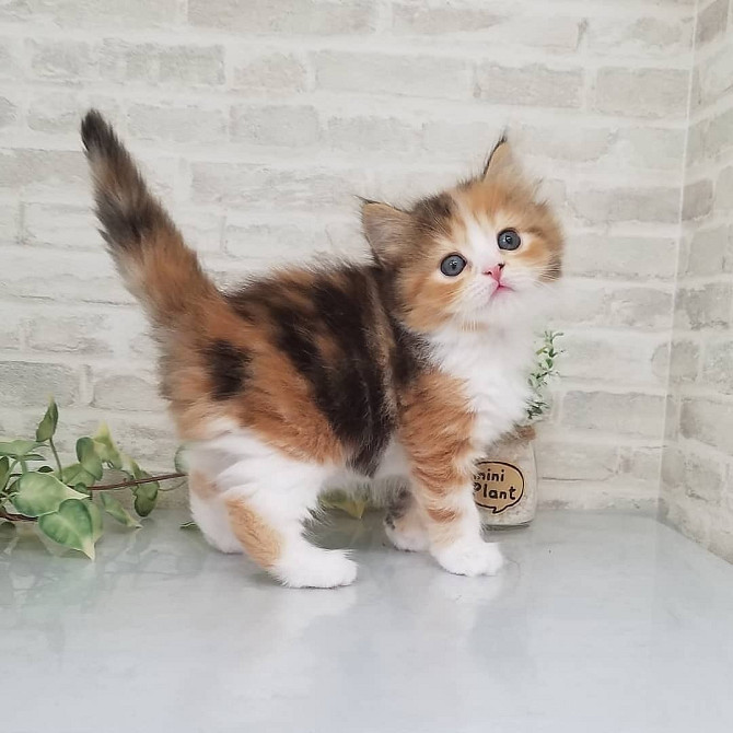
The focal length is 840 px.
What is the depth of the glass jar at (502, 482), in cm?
43.0
